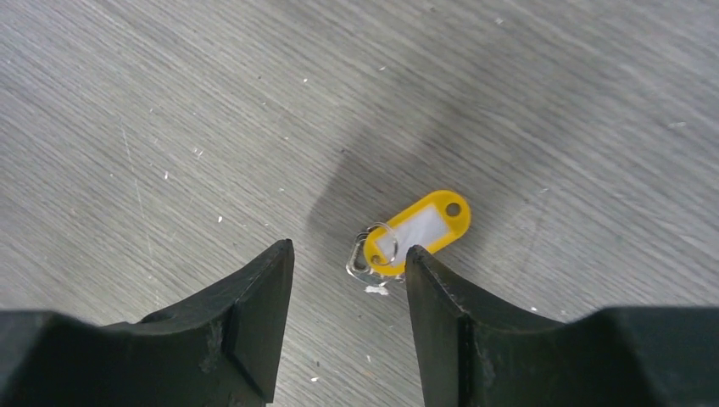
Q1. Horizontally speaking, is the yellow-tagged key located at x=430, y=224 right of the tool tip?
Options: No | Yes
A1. Yes

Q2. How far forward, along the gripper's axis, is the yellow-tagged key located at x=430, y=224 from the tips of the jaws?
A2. 0.4 in

